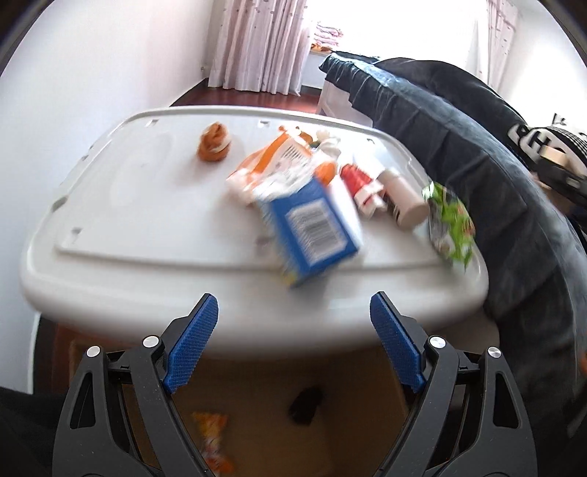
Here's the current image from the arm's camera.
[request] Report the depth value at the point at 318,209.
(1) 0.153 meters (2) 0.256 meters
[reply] 1
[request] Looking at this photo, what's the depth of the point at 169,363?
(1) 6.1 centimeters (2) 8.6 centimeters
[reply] 1
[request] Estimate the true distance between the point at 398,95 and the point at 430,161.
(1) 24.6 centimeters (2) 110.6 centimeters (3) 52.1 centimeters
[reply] 1
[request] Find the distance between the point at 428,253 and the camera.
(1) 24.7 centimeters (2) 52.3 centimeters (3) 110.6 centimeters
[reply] 1
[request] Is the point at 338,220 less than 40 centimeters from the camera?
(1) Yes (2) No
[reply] 1
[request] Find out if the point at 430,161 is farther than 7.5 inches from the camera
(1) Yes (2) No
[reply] 1
